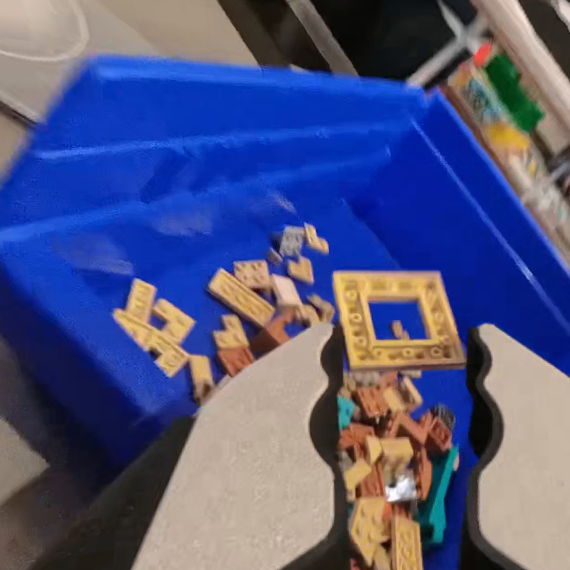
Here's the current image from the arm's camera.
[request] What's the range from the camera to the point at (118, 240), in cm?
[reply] That's 20 centimeters.
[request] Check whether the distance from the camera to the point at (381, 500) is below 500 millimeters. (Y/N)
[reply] Y
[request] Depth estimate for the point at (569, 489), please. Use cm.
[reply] Roughly 7 centimeters.
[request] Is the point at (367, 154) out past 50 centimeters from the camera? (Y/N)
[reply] N
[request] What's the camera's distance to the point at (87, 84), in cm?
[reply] 14 centimeters or so.
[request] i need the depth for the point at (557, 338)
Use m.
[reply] The camera is 0.34 meters from the point at (557, 338).
